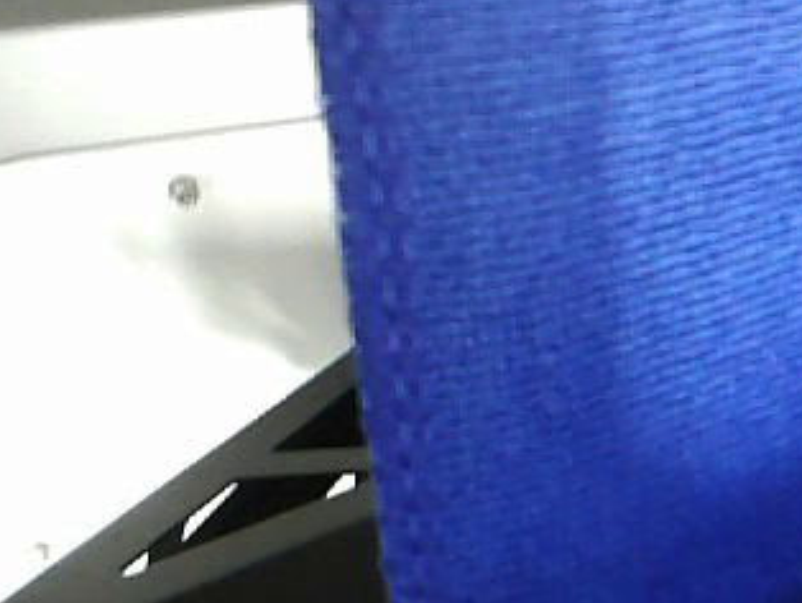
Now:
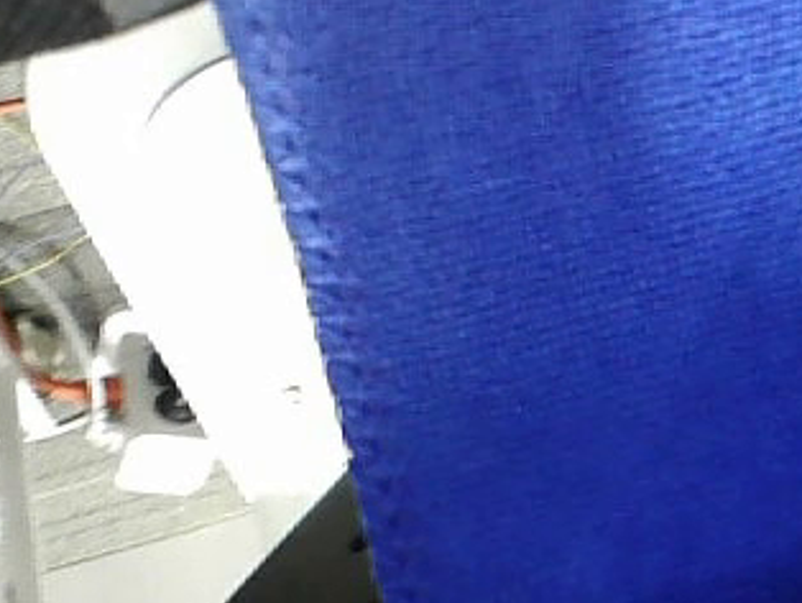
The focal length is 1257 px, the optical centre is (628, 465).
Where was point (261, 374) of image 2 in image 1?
[14, 530]
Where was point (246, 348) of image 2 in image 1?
[0, 498]
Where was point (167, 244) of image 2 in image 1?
out of view
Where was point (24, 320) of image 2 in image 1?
out of view
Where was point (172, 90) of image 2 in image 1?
out of view
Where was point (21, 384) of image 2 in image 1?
out of view
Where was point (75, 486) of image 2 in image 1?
out of view
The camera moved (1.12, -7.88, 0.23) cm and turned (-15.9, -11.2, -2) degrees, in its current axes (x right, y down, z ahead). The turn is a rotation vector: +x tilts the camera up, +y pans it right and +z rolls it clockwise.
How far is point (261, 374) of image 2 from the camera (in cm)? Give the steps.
Same point in image 1: (14, 530)
Lens distortion: small
With the camera's turn undone = (14, 530) rotated by (15.9, 11.2, 2) degrees = (289, 167)
Parallax in y = 167 - 374 = -207 px
Pixels from centre = 167 - 465 = -298 px
Depth = (focal length × move down - pixels from centre × move ahead) / parallax = (1257 × (-7.88) - (-298) × 0.23) / (-207) = (-9905.16 - (-68.54)) / (-207) = -9836.62 / (-207) = 47.5 cm
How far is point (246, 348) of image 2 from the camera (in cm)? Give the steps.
Same point in image 1: (0, 498)
Lens distortion: small
With the camera's turn undone = (0, 498) rotated by (15.9, 11.2, 2) degrees = (274, 135)
Parallax in y = 135 - 348 = -213 px
Pixels from centre = 135 - 465 = -330 px
Depth = (focal length × move down - pixels from centre × move ahead) / parallax = (1257 × (-7.88) - (-330) × 0.23) / (-213) = (-9905.16 - (-75.9)) / (-213) = -9829.26 / (-213) = 46.1 cm
